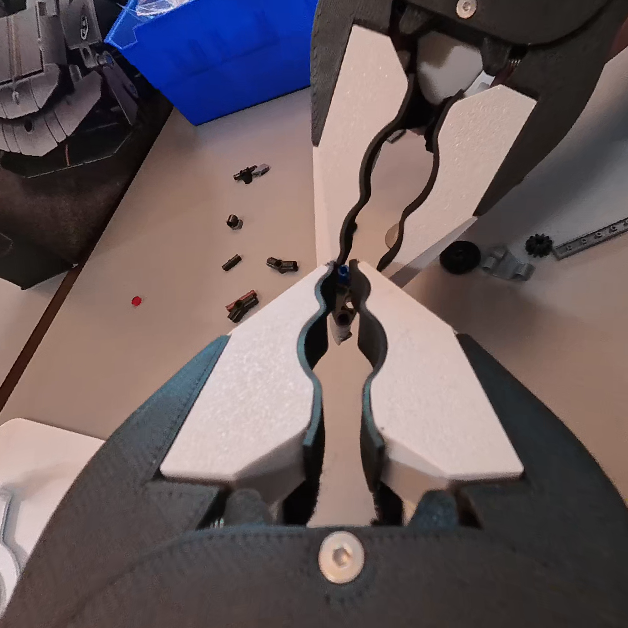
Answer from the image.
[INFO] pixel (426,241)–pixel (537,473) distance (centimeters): 9.6
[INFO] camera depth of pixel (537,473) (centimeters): 6.1
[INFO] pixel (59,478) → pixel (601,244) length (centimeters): 37.0
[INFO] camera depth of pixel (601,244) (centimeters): 18.6
